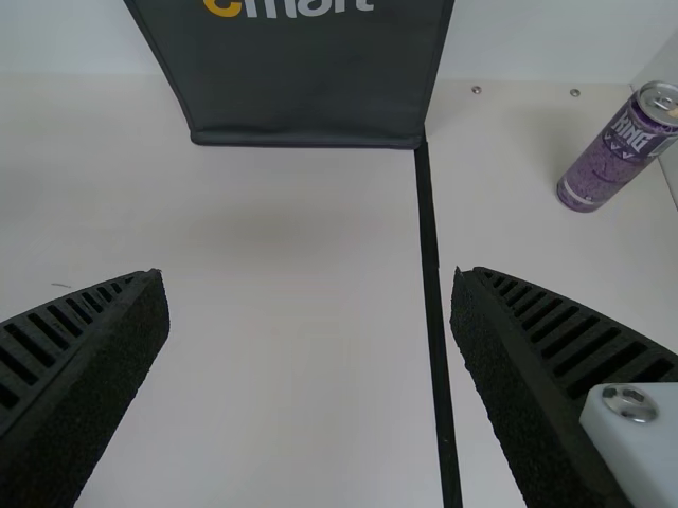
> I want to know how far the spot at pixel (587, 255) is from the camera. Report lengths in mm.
~479 millimetres.
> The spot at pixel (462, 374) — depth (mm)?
~421 millimetres.
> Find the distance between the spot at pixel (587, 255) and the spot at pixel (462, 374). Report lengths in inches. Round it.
~8 inches.
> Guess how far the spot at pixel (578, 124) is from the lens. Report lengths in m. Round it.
~0.56 metres.
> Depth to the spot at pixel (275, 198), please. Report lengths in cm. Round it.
~50 centimetres.
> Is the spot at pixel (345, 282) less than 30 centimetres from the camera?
No.
